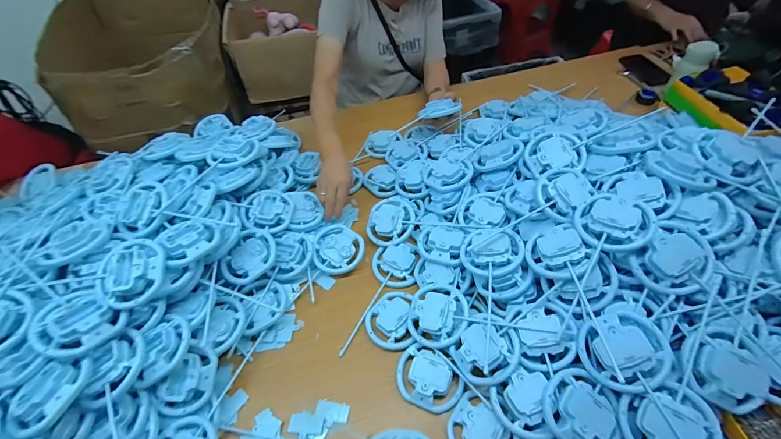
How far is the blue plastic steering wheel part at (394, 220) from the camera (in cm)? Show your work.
Edges: (368, 219), (416, 218)
Physical span ~ 9.8 cm
Span in pixels = sqrt((416 - 368)**2 + (219 - 218)**2) = 48 px
Focal length ~ 350 px
Distance from the camera = focal length * physical span / span in pixels = 350 * 9.8 / 48 = 71.5 cm
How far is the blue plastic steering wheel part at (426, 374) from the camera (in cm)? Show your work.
Edges: (398, 363), (461, 394)
Physical span ~ 10.9 cm
Span in pixels = sqrt((461 - 398)**2 + (394 - 363)**2) = 70 px
Distance from the camera = focal length * physical span / span in pixels = 350 * 10.9 / 70 = 54.5 cm
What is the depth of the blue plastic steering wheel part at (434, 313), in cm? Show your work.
Edges: (438, 285), (438, 349)
Physical span ~ 10.4 cm
Span in pixels = 349 - 285 = 64 px
Distance from the camera = focal length * physical span / span in pixels = 350 * 10.4 / 64 = 56.9 cm
